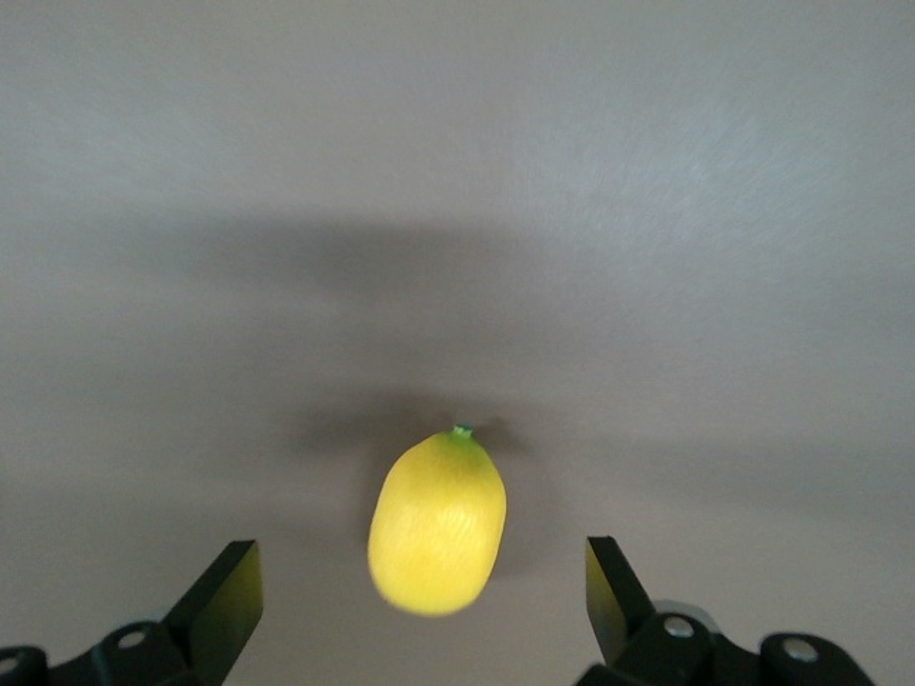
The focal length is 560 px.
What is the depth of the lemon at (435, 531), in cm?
25.2
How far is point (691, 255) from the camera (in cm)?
24.8
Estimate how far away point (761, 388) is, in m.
0.258
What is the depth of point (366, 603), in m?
0.312
